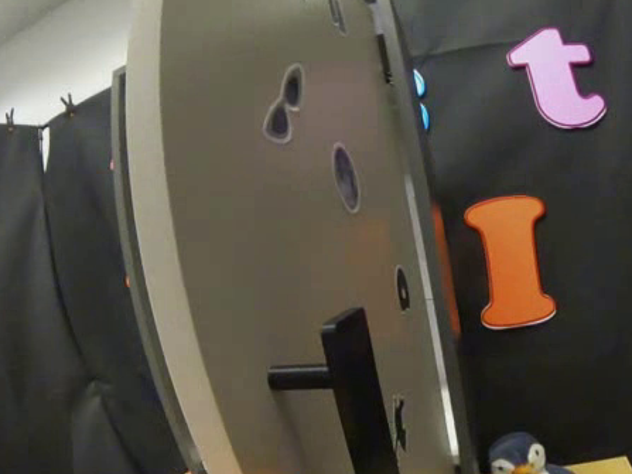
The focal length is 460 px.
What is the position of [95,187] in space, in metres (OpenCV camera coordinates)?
(-0.601, -0.168, 1.155)

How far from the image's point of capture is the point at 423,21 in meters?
0.979

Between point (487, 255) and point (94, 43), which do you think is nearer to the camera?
point (487, 255)

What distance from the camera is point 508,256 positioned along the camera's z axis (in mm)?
896

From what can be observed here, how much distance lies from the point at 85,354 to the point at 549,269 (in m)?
1.196

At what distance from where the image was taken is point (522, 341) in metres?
0.878

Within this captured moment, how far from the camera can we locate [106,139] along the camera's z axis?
45.45 inches

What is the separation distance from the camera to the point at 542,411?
85.3 centimetres

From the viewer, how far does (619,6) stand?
2.557ft

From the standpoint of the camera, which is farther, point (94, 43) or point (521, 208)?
point (94, 43)

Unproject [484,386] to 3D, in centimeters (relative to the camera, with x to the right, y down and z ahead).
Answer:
(36.0, 37.1, 90.7)

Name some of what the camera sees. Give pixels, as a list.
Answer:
- long black bar handle (371, 446)
- small penguin-like plush toy (519, 461)

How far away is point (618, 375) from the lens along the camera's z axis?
2.582 feet

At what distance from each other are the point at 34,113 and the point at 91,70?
0.276 meters

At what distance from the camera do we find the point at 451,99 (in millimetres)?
944

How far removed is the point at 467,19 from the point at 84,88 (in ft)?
3.759

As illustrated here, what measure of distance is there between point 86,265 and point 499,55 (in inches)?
46.03
